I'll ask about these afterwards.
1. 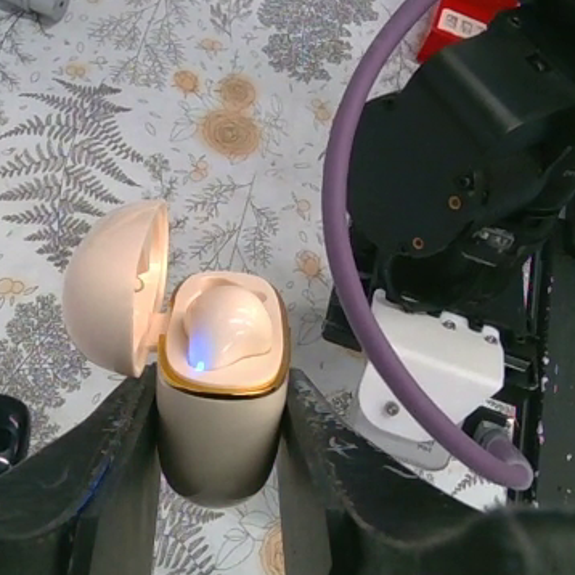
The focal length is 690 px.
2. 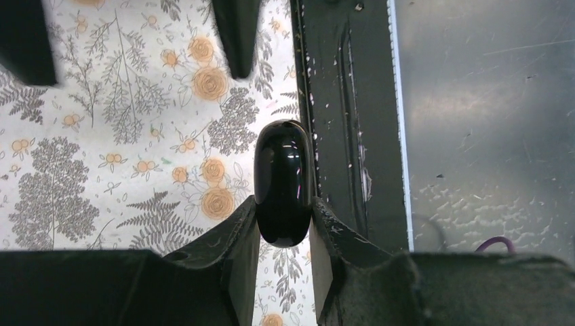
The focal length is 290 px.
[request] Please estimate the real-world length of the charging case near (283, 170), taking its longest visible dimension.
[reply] 0.053 metres
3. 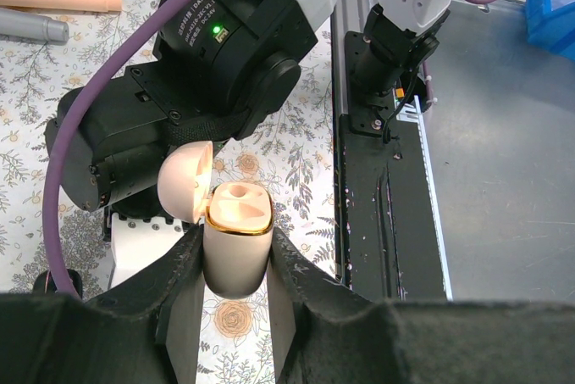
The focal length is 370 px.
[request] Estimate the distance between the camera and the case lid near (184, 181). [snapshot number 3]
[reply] 0.114 metres
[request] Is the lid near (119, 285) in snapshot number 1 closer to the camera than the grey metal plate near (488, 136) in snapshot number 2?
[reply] yes
